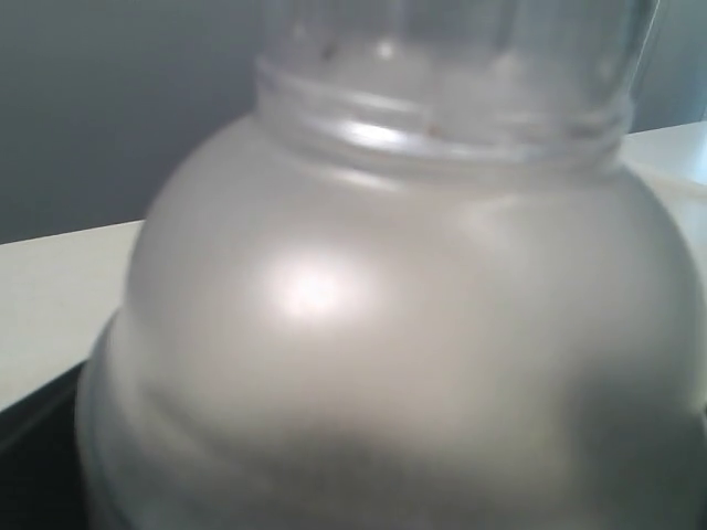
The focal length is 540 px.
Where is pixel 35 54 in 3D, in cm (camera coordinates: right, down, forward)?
(-36.4, -21.5, 63.4)

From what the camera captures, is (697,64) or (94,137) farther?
(697,64)

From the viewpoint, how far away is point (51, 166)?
2.272ft

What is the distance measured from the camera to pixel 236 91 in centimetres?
80.5

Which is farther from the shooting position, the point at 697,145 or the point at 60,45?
the point at 697,145

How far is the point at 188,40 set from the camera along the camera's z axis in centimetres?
73.3

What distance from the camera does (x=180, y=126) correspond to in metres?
0.78

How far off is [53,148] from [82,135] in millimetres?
37

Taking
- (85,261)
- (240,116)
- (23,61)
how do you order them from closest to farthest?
(85,261) → (23,61) → (240,116)

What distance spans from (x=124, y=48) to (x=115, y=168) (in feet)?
0.52

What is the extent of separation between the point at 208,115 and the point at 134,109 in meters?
0.10

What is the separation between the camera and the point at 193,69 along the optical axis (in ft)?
2.48

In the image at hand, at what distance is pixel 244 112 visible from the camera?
2.712 ft

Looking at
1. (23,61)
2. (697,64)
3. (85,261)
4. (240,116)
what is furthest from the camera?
(697,64)

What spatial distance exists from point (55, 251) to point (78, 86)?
0.35 meters

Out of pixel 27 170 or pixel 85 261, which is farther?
pixel 27 170

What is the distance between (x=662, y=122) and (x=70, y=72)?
1884mm

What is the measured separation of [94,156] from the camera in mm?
719

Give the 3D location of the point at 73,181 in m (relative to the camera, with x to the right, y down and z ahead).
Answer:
(-0.363, -0.077, 0.716)

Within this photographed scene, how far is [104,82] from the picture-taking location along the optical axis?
69.0cm

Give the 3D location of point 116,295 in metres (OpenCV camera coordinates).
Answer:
(-0.157, 0.037, 0.366)

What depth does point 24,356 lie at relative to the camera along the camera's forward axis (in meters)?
0.30

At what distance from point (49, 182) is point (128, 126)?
122mm
